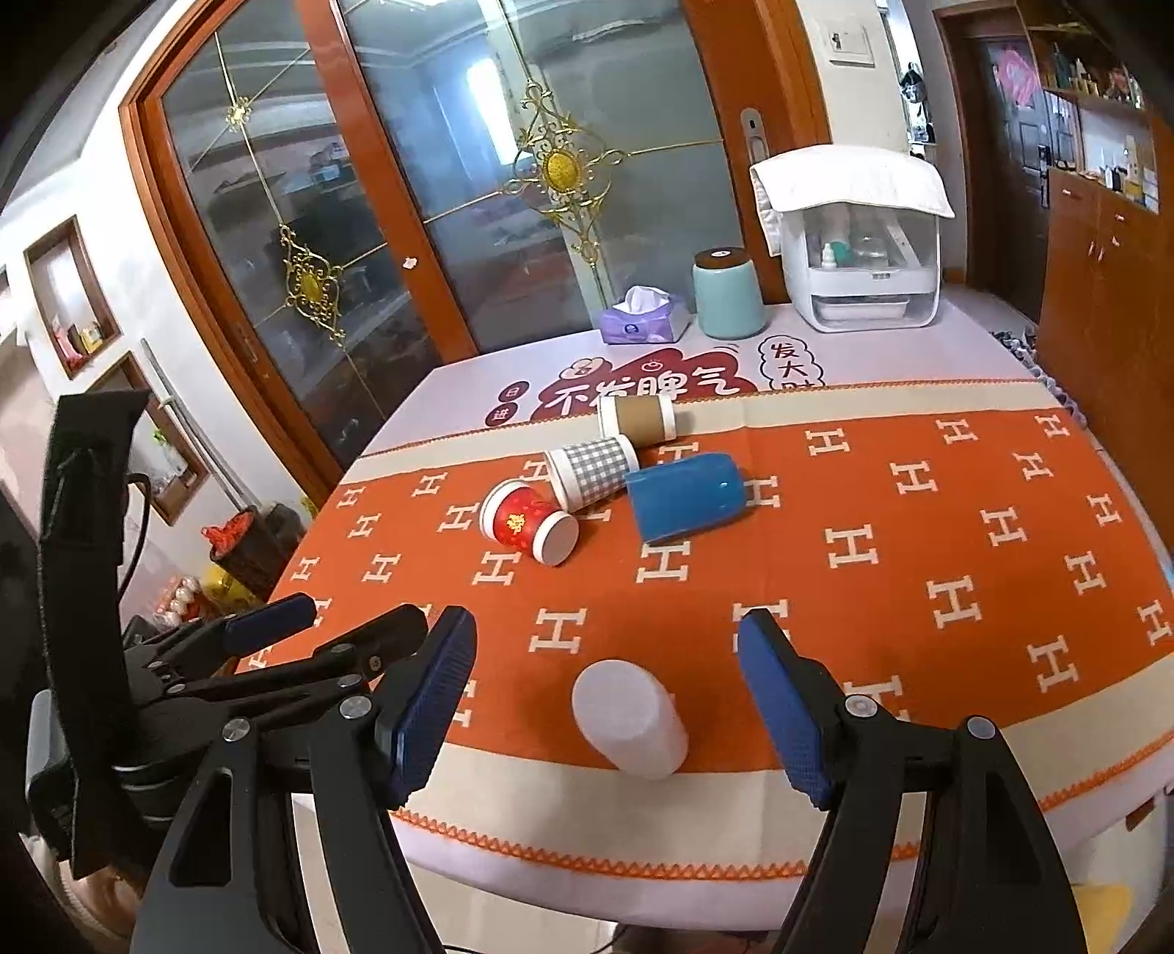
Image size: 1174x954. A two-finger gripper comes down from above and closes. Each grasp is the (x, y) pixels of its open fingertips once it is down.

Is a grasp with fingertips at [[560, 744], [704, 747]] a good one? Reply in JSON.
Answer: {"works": true}

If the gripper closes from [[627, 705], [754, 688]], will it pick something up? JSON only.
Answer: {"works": false, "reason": "finger_hits_object"}

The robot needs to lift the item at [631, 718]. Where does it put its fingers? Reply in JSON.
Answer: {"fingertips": [[580, 754], [679, 685]]}

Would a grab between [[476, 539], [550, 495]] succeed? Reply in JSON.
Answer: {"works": true}

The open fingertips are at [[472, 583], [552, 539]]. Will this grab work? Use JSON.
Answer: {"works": false, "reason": "finger_hits_object"}

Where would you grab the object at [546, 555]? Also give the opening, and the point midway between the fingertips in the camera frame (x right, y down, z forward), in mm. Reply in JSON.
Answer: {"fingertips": [[478, 539], [555, 503]], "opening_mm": 87, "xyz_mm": [-90, 18, 447]}

